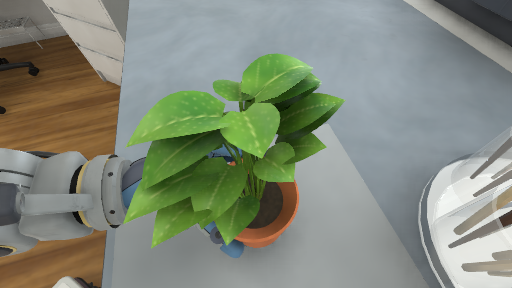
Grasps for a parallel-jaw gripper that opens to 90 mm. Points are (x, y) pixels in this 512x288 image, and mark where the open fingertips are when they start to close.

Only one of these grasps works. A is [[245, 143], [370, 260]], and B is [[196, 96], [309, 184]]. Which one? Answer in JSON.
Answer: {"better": "B", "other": "finger_hits_object"}

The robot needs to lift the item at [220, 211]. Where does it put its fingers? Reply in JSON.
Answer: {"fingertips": [[216, 95], [315, 168]]}

